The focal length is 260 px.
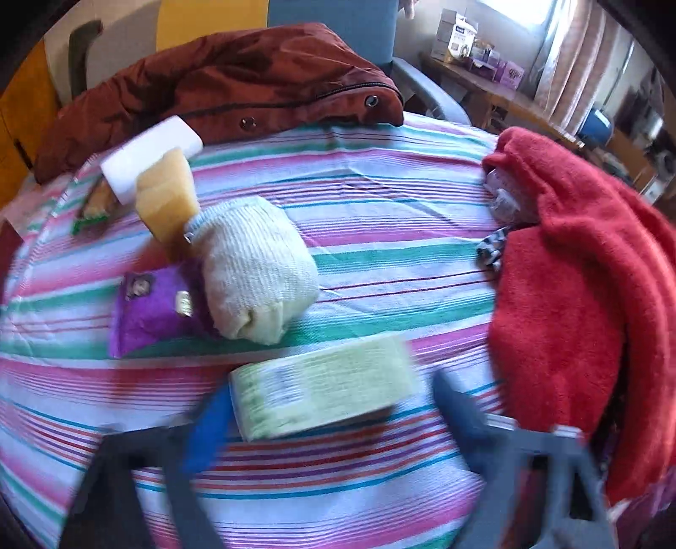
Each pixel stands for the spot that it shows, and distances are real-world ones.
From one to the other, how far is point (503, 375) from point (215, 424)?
152 mm

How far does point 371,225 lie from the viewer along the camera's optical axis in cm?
17.6

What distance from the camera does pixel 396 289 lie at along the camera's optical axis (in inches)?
6.09

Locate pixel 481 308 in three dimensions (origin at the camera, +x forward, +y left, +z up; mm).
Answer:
(153, -95, -8)

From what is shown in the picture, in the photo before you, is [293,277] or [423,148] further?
[423,148]

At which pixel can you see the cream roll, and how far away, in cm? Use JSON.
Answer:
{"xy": [257, 270], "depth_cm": 10.3}

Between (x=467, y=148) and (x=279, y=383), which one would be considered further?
(x=467, y=148)

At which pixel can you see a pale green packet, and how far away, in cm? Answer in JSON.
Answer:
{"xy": [320, 388], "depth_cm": 9.4}

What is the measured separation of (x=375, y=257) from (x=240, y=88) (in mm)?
235

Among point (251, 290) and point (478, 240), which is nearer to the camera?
point (251, 290)

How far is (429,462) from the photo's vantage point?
0.106 m

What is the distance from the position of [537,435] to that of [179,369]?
0.166 metres

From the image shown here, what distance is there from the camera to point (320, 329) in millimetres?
138

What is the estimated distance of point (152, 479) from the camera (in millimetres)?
85

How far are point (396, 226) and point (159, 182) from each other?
0.526ft

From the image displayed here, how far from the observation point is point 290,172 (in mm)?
196

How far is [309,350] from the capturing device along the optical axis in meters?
0.132

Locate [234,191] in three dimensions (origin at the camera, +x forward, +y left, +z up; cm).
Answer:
(18.3, 8.1, 8.3)

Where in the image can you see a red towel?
(582, 275)

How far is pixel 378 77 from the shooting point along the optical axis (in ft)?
0.665
